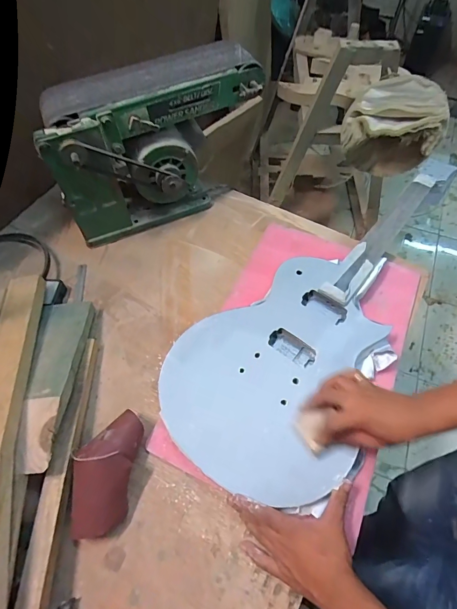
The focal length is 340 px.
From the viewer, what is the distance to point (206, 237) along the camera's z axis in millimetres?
781

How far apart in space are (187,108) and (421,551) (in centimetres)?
100.1

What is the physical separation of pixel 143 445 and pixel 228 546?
194 millimetres

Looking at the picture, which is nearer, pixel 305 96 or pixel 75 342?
pixel 75 342

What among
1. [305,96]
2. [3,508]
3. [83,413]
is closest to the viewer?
[3,508]

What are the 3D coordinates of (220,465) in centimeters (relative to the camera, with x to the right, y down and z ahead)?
(-1.1, 23.2, 49.6)

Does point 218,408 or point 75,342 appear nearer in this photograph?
point 218,408

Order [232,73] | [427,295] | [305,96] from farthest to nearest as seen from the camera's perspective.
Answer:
[427,295]
[305,96]
[232,73]

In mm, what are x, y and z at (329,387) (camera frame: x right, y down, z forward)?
(143, 118, 491)

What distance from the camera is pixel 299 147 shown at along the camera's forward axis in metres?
1.196

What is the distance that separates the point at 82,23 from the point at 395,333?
979mm

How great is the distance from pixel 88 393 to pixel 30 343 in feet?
0.411

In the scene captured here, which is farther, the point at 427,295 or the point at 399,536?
the point at 427,295

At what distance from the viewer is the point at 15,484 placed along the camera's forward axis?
0.456 m

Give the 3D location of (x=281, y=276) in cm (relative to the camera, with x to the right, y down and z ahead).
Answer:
(10.1, -5.4, 65.5)

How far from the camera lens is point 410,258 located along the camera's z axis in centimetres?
160.5

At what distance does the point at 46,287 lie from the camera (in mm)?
675

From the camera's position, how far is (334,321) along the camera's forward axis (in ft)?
2.023

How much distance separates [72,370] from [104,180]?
0.359 meters

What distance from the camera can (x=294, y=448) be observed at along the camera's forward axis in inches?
19.55

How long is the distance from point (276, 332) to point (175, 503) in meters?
0.308

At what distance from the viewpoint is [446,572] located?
0.445m

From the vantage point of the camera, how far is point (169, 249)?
2.532 feet
